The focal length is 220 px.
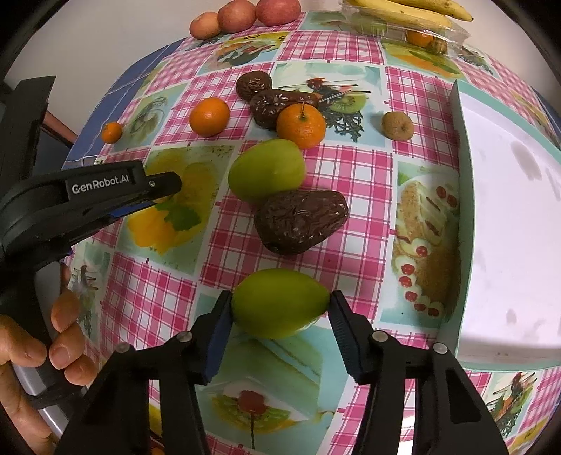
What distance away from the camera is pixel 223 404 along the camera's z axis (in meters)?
0.119

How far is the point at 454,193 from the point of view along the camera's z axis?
118 mm

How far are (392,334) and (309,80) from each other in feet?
0.755

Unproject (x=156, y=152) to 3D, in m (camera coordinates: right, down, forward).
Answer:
(-0.136, -0.097, 0.195)

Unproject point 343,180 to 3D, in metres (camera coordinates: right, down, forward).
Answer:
(0.045, -0.042, 0.142)

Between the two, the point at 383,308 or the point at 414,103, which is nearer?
the point at 383,308

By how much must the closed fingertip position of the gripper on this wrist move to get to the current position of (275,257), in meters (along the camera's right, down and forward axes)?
(-0.004, -0.026, 0.011)

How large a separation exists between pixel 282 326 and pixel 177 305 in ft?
0.305

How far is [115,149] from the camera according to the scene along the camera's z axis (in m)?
0.230

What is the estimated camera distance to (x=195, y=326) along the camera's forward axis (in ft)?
0.264

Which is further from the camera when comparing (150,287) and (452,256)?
(150,287)

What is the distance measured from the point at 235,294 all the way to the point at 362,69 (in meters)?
0.238

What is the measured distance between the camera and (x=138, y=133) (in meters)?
0.221

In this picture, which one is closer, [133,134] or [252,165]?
[252,165]

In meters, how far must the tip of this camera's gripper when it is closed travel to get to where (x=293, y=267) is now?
0.022

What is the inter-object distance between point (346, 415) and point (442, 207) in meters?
0.158

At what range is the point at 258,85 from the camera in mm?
153

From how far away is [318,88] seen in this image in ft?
0.545

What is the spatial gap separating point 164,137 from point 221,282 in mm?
180

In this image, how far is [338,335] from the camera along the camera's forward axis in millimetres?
95

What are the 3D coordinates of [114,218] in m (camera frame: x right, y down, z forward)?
(-0.134, -0.018, 0.136)

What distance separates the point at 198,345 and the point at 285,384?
0.261 ft

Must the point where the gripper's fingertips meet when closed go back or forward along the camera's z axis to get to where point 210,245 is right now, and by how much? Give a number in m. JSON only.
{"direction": "forward", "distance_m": 0.023}

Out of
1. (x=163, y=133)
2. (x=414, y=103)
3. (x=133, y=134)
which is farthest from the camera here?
(x=133, y=134)

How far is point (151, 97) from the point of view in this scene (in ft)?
0.790

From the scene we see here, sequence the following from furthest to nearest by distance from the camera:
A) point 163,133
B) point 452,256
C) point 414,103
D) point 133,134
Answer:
point 133,134, point 163,133, point 414,103, point 452,256

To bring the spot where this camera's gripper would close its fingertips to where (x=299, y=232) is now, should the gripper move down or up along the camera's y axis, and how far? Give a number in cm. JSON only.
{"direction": "up", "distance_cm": 4.0}
